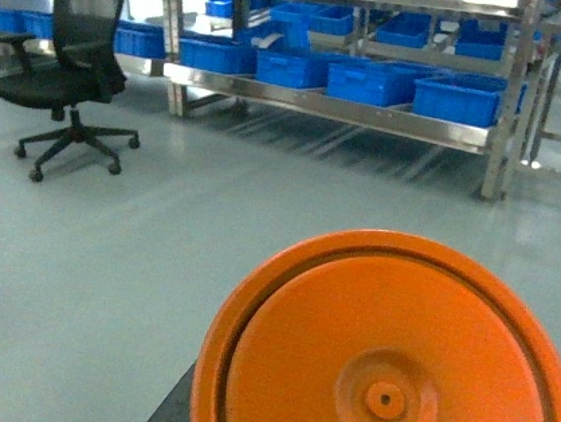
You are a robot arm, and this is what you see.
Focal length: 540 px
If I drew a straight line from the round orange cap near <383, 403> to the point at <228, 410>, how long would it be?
0.02 meters
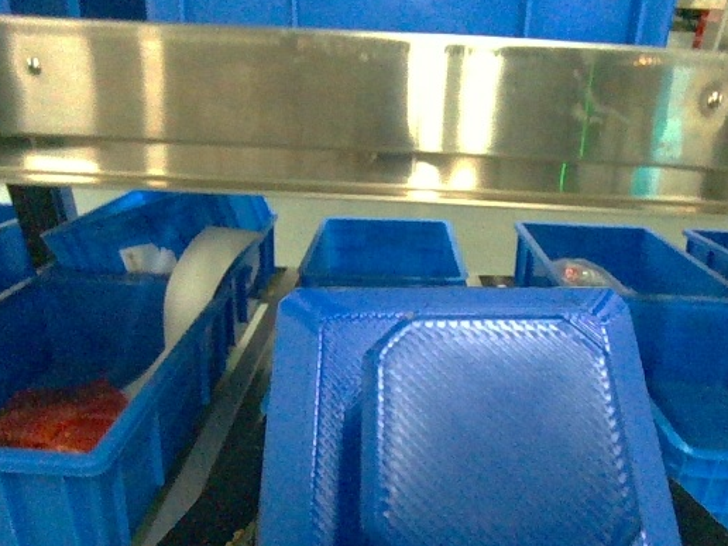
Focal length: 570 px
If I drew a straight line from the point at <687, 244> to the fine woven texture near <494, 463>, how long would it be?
1.49 meters
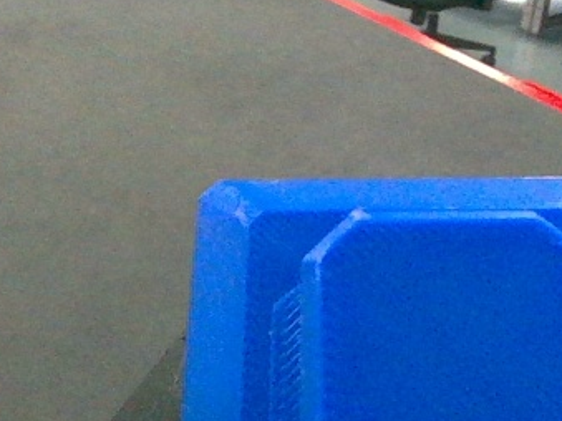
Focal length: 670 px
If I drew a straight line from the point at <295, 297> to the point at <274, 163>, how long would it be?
0.52 meters
